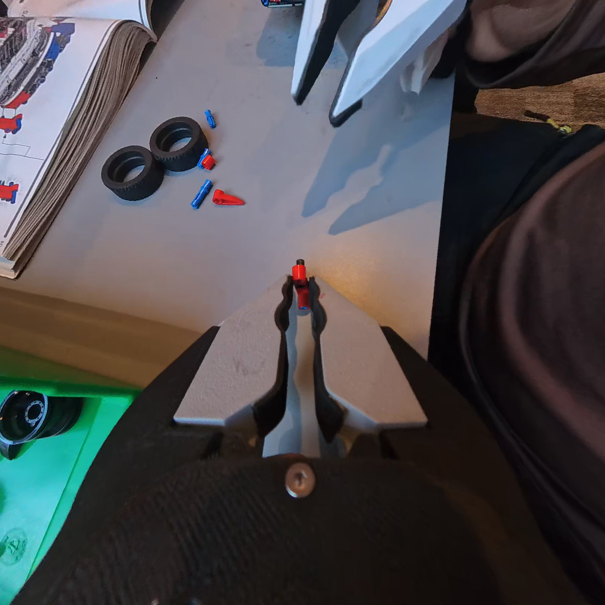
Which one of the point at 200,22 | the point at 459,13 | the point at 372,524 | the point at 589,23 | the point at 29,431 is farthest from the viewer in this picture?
the point at 200,22

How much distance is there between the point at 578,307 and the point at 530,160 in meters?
0.195

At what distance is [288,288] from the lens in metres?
0.120

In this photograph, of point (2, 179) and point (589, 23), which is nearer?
point (589, 23)

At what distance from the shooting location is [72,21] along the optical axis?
0.232 m

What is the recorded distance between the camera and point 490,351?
0.583 ft

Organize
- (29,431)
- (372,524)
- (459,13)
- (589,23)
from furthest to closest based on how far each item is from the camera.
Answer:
(589,23) > (29,431) > (459,13) > (372,524)

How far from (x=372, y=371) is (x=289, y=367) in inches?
3.13

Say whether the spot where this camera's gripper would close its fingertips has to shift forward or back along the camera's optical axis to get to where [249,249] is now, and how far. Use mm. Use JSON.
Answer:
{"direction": "forward", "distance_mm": 24}

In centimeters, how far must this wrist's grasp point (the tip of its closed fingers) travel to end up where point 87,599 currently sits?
13.3

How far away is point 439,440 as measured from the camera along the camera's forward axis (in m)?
0.060

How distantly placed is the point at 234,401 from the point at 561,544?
0.879ft

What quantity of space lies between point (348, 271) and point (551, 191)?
157 millimetres

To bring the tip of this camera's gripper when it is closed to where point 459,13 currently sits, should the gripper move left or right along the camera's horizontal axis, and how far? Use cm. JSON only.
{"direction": "right", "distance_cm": 6.5}

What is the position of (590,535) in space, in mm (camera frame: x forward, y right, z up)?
(144, 163, -132)

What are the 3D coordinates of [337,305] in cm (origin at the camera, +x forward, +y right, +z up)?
(10.7, 1.5, -0.1)

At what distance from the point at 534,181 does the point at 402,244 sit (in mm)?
182

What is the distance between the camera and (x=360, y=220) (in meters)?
0.172

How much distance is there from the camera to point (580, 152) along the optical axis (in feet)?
0.742

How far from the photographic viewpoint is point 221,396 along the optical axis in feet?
0.230

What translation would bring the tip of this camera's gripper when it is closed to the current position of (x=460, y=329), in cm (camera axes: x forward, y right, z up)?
(5.5, 12.9, -3.7)

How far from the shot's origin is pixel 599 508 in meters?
0.129

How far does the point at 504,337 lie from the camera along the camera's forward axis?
16.6 centimetres

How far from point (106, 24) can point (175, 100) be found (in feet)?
0.274

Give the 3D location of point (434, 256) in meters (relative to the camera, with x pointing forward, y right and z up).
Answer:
(0.158, 0.082, 0.028)

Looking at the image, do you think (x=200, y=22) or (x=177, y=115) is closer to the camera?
(x=177, y=115)
